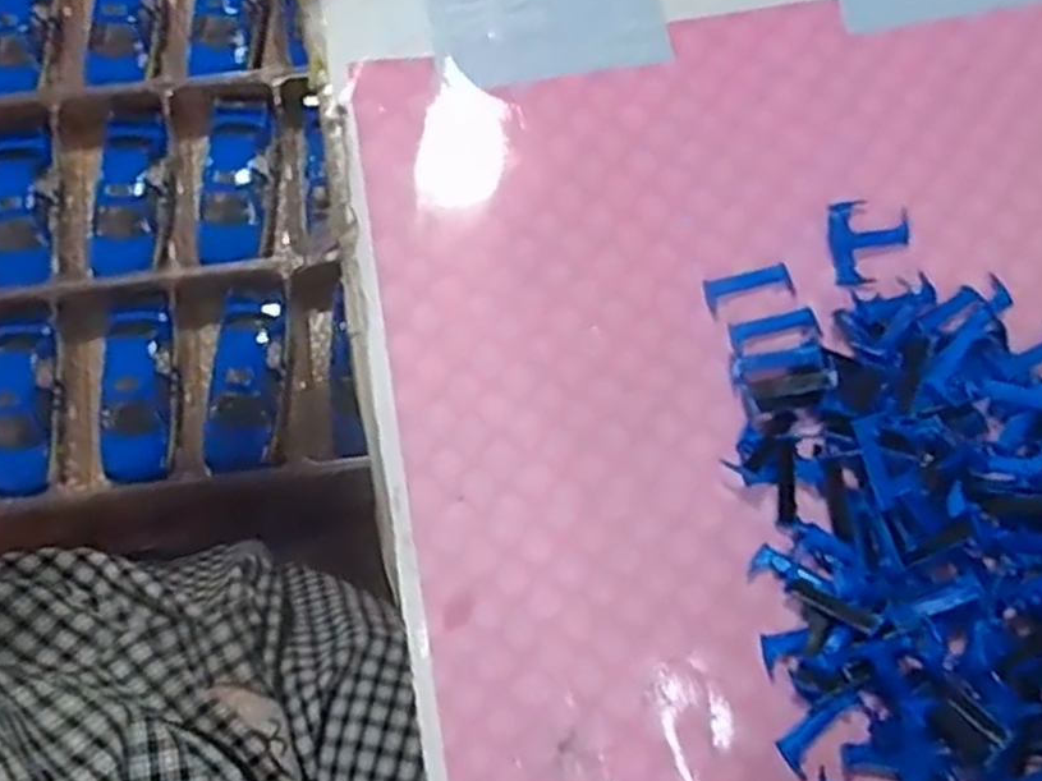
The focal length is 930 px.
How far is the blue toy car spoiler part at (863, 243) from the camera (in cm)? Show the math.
Edges: (850, 201), (850, 289)
True size ≈ 3.9 cm
Size in pixels = 289 - 201 = 88 px
Depth = focal length · true size / size in pixels = 930 · 3.9 / 88 = 41.2 cm
